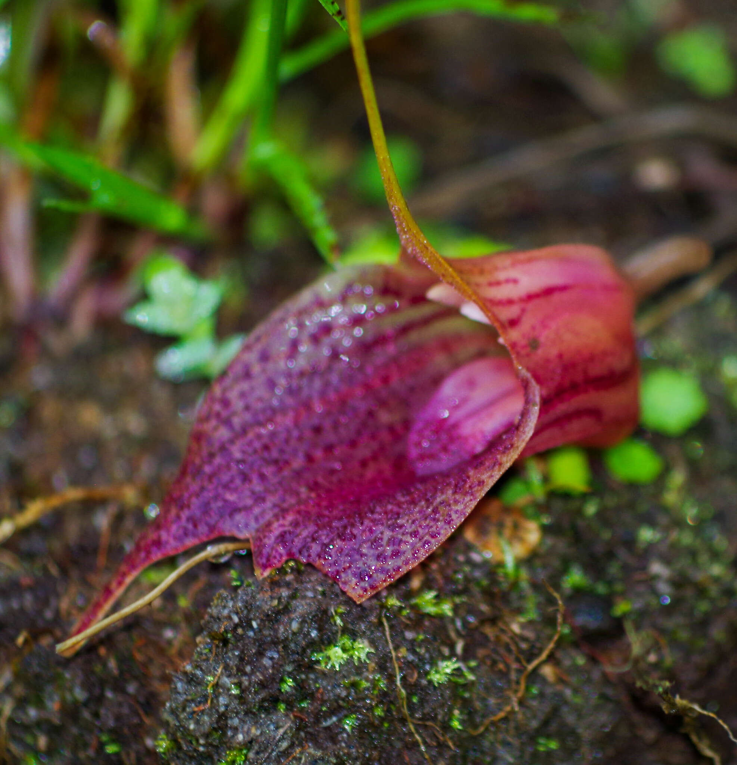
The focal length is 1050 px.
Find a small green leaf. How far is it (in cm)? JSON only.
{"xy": [175, 300], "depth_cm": 9.6}
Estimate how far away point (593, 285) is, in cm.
8.2
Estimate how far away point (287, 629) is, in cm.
7.6
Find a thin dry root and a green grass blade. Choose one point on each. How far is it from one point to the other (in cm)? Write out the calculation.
Thin dry root: pixel (150, 597), depth ~ 7.7 cm
Green grass blade: pixel (300, 196), depth ~ 9.5 cm
Gap across the image ~ 3.4 cm
Depth gap = 9.5 - 7.7 = 1.8 cm
Distance = sqrt(gap across the image**2 + depth gap**2) = sqrt(3.4**2 + 1.8**2) = 3.8 cm
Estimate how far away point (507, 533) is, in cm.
8.5
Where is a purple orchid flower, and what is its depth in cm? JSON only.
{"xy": [396, 413], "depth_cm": 8.4}
